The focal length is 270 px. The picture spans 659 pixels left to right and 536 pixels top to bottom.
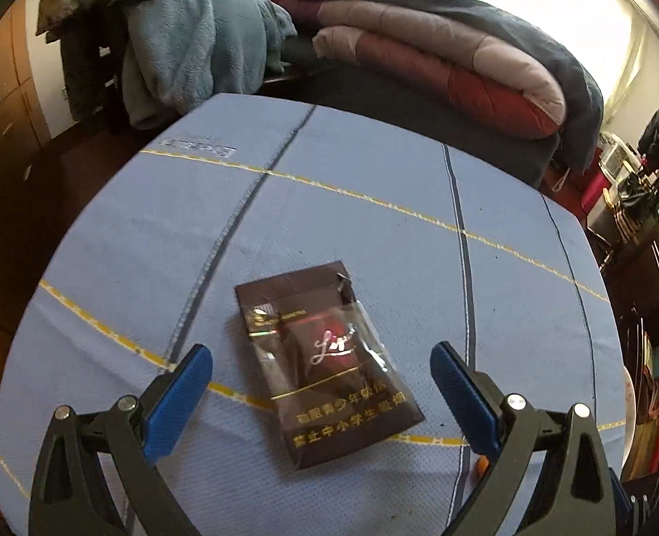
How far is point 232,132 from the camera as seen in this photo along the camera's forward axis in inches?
9.07

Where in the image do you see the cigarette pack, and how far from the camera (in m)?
[328, 363], 0.104 m

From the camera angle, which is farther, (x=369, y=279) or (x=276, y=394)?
(x=369, y=279)

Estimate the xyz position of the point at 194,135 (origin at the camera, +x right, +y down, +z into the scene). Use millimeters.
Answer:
(-134, -132, 222)

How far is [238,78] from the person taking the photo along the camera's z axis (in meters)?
0.388

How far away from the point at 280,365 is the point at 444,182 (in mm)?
223

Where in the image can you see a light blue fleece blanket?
(189, 41)

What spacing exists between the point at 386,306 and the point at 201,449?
0.126 meters

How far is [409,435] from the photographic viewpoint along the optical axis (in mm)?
114

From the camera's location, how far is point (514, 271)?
0.190 meters

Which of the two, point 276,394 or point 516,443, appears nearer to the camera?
point 516,443

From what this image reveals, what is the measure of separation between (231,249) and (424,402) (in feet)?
0.463

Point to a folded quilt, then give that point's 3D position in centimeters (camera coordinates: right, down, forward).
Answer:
(445,71), at (20.3, -33.8, 34.6)

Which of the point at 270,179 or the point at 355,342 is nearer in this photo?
the point at 355,342

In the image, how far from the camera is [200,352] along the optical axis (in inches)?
3.86

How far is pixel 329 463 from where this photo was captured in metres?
0.102

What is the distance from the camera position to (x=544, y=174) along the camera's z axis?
0.339 m

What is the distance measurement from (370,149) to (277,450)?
0.252 metres

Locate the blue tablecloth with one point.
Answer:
[365,187]

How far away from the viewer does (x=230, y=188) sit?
186 mm

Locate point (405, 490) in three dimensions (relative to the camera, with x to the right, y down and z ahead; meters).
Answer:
(0.039, 0.110, 0.097)
